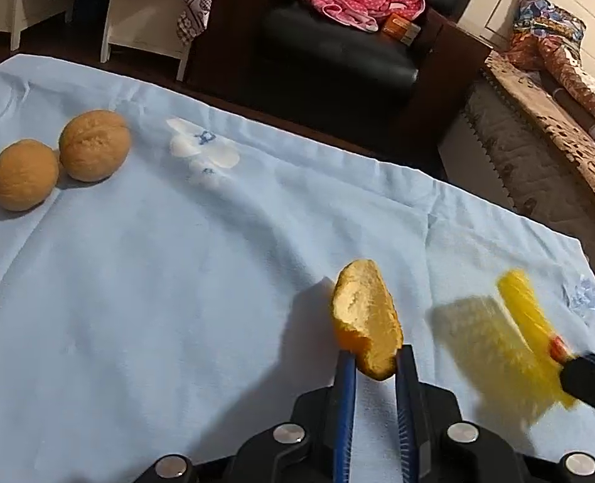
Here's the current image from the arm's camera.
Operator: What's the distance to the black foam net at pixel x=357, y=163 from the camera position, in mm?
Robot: I don't see any black foam net in this image.
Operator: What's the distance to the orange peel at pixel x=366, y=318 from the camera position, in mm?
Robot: Roughly 142 mm.
